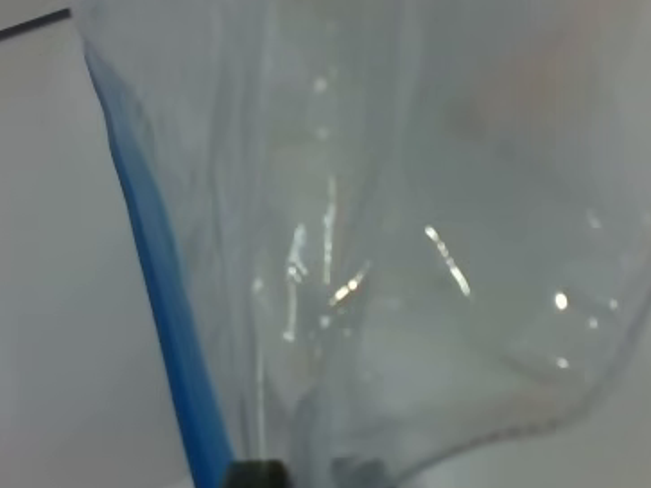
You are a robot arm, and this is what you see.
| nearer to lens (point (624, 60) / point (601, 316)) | point (624, 60) |
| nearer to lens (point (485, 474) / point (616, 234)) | point (616, 234) |
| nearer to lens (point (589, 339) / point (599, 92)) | point (599, 92) |
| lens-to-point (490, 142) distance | 31 cm |
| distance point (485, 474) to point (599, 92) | 21 cm |
